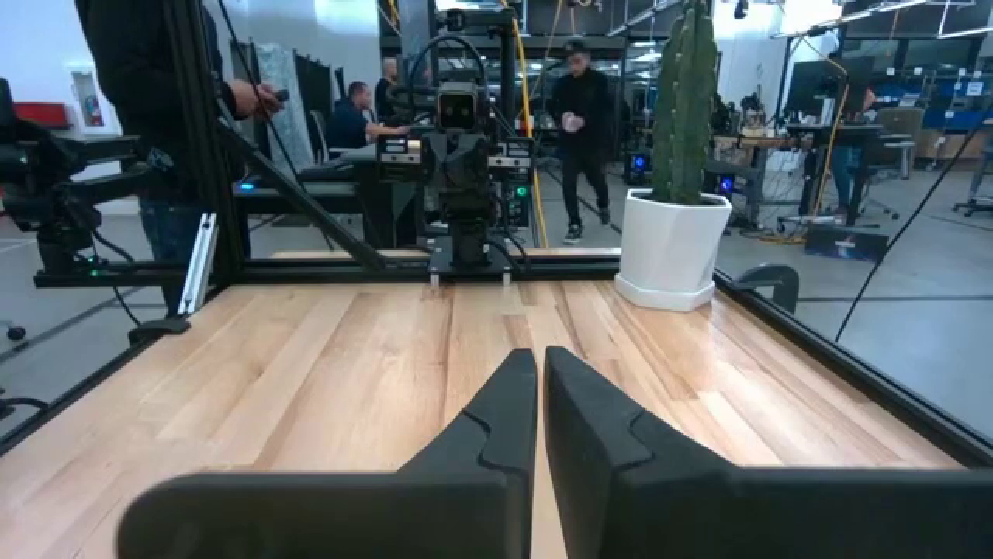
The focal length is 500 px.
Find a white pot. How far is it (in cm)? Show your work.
Location: (671, 238)
Opposite edges: (666, 308), (678, 205)
Span in the image = sqrt((678 - 666)^2 + (308 - 205)^2) = 104 px
Physical span: about 13.6 cm
Depth = focal length * physical span / span in the image = 500 * 13.6 / 104 = 65.4 cm
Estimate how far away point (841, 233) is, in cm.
403.0
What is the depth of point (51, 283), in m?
0.726
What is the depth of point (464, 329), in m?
0.603
